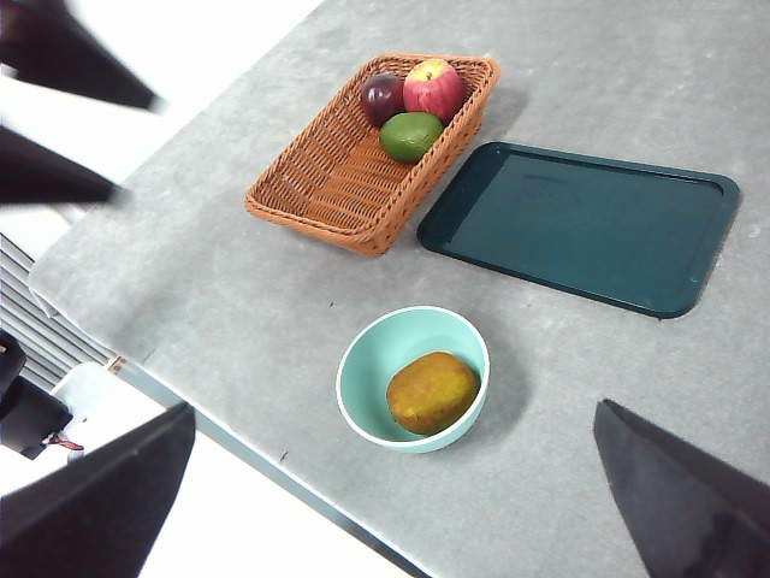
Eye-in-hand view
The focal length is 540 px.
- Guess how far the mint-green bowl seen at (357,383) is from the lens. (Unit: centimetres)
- The distance from the camera to the mint-green bowl seen at (357,383) is 43.9 centimetres.
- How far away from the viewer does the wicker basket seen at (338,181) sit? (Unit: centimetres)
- The distance between the lens and the wicker basket seen at (338,181) is 65.2 centimetres.
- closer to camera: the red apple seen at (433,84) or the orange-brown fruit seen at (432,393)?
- Of the red apple seen at (433,84) and the orange-brown fruit seen at (432,393), the camera is closer to the orange-brown fruit.
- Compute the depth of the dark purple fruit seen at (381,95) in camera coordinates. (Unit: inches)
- In this image, the depth of the dark purple fruit seen at (381,95) is roughly 25.0 inches.
